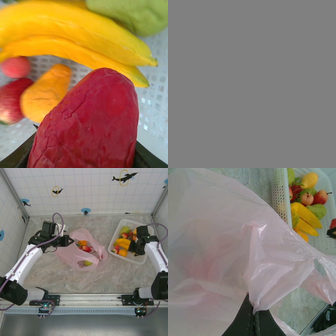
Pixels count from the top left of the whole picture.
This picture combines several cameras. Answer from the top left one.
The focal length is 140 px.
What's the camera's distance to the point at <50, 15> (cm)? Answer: 13.5 cm.
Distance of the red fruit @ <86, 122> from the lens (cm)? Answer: 5.9 cm.
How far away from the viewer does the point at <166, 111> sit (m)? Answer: 0.205 m.
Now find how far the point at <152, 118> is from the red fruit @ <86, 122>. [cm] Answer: 18.3 cm.
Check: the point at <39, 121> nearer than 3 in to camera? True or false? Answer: False.
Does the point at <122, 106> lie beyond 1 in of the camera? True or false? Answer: True.
